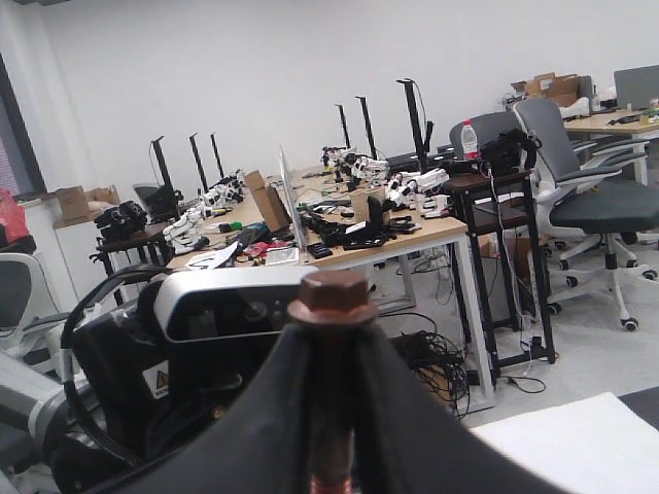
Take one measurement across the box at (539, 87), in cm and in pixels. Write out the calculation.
Actual span ≈ 58.0 cm
Edge pixels: (511, 85), (577, 91)
Apparent span = sqrt((577 - 511)^2 + (91 - 85)^2) = 66 px
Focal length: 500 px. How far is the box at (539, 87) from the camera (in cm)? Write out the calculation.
Depth = focal length * actual span / apparent span = 500 * 58.0 / 66 = 439.4 cm
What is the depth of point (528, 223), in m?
2.098
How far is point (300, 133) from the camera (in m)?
4.567
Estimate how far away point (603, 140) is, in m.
3.188
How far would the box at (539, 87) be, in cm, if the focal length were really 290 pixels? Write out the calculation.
Depth = focal length * actual span / apparent span = 290 * 58.0 / 66 = 254.8 cm
